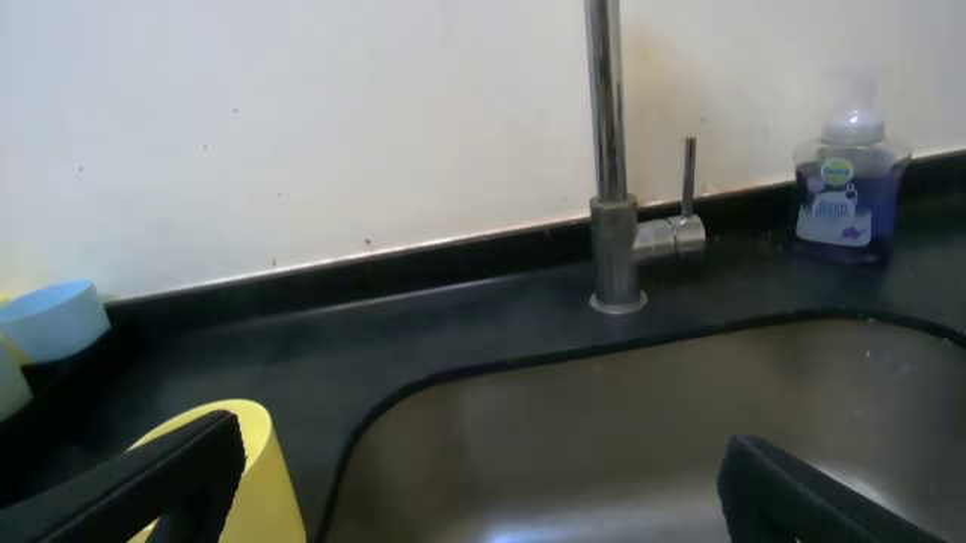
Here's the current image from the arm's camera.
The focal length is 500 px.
Q: Scanning the camera image from right to left, does the faucet show up later than the gripper?
A: no
Q: If the arm adds an item to the right end of the row formed by the soap bottle at pixel (850, 163) and the faucet, which one does it go next to, the soap bottle at pixel (850, 163) or the faucet?
A: the soap bottle
